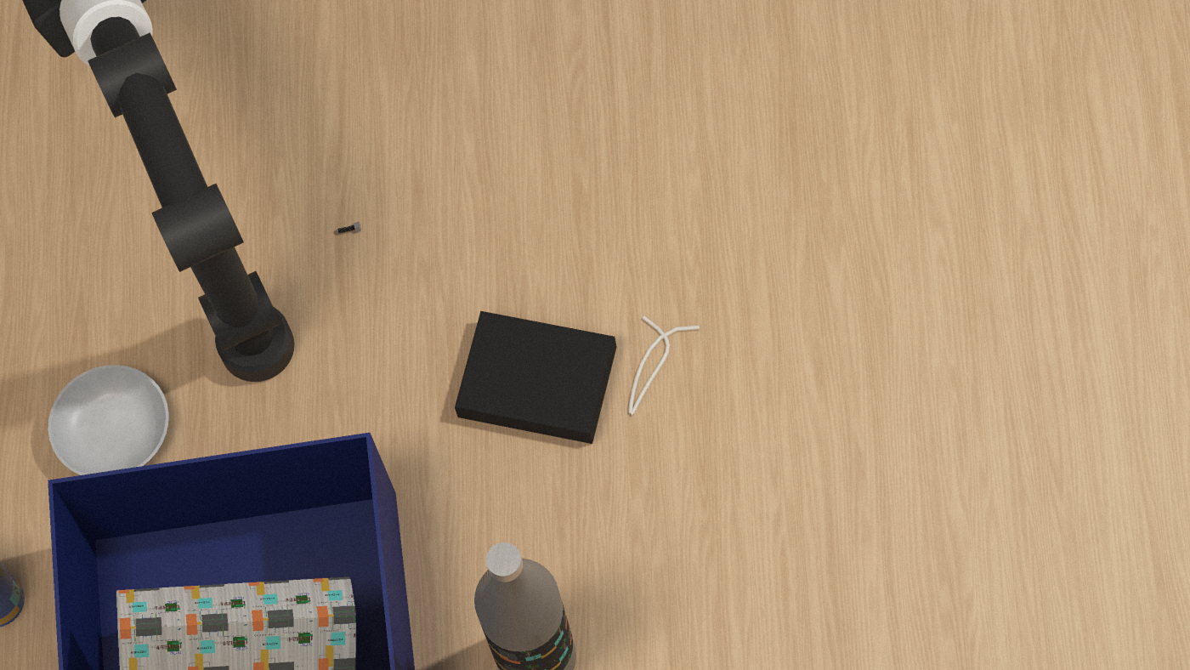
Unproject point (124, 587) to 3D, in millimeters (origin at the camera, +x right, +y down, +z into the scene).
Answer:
(-454, 243, 2730)

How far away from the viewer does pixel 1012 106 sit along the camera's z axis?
9.378 feet

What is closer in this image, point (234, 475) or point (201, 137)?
point (234, 475)

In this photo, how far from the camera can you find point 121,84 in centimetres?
253.1

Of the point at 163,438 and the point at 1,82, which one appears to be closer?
the point at 163,438

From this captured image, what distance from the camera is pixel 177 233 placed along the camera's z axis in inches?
95.67

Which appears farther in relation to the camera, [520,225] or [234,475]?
[520,225]

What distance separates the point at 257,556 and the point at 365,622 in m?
0.128

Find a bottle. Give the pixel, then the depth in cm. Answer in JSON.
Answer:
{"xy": [523, 613], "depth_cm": 246.7}

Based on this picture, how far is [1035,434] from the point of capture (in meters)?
2.724

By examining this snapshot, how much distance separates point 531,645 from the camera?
2.513 meters

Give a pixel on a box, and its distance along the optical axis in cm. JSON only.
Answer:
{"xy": [535, 377], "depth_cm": 275.3}

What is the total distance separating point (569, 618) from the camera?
2.689 meters

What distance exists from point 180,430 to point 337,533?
7.69 inches

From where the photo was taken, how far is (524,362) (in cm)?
276.0

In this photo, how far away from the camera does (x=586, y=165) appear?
9.412ft

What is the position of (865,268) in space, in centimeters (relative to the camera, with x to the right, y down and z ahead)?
(26.8, -6.6, 280.3)

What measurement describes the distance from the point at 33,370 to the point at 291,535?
1.063ft

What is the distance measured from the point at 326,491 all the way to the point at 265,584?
0.178 m
